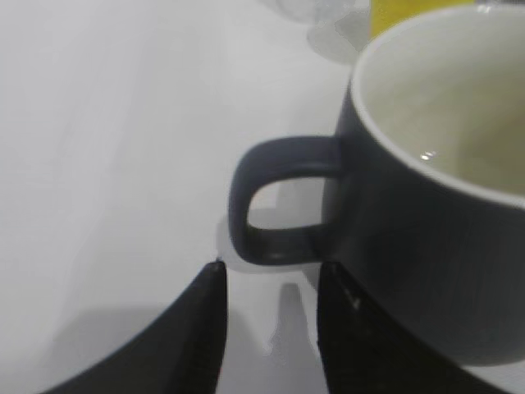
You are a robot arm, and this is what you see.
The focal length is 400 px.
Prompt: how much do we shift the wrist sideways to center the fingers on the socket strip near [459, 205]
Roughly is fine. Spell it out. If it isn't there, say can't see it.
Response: can't see it

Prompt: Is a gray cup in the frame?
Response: yes

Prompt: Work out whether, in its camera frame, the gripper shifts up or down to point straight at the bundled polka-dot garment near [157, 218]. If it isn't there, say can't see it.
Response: can't see it

